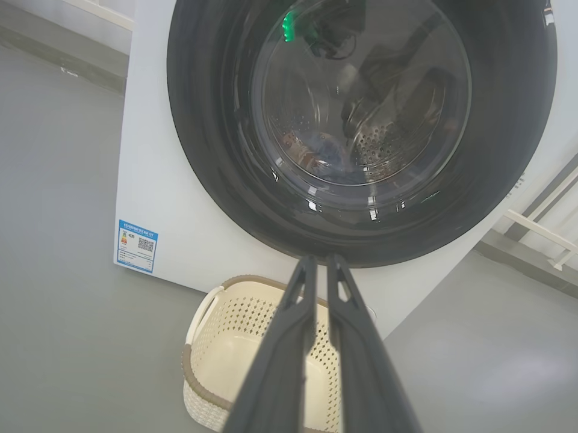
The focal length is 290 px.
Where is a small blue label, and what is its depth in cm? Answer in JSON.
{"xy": [135, 239], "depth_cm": 52.3}
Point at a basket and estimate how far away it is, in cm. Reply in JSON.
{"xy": [235, 313], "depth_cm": 56.3}
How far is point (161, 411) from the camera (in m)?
0.432
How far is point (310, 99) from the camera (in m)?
0.406
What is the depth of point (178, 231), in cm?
51.1
